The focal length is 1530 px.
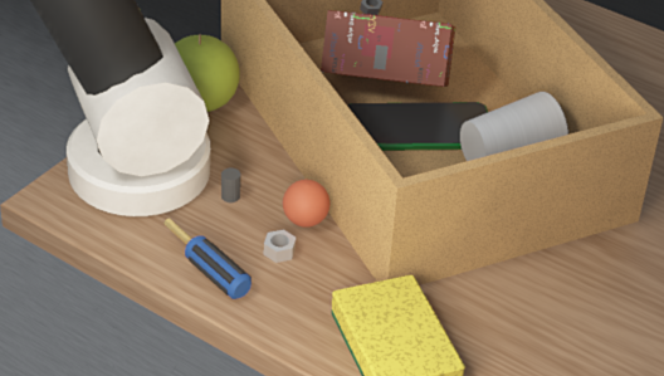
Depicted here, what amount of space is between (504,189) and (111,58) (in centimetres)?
35.2

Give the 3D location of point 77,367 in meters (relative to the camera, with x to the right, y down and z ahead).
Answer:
(-0.392, 0.277, 2.347)

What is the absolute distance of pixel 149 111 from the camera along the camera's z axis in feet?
4.325

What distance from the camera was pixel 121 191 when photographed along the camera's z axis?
1360 mm

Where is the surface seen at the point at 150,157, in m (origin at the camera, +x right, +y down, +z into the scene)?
(-0.161, -0.027, 1.352)

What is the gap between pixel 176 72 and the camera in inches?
52.42

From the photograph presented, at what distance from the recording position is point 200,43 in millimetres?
1471

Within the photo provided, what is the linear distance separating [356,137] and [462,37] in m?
0.365

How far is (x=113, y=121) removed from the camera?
1.311 metres

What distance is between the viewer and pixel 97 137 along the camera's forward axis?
4.318 feet

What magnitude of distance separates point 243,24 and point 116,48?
23.1 cm

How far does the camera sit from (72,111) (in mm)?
2841

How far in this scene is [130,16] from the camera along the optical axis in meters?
1.284

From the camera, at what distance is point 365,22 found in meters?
1.484

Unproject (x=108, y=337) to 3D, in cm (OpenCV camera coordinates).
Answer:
(-35.1, 23.5, 240.0)
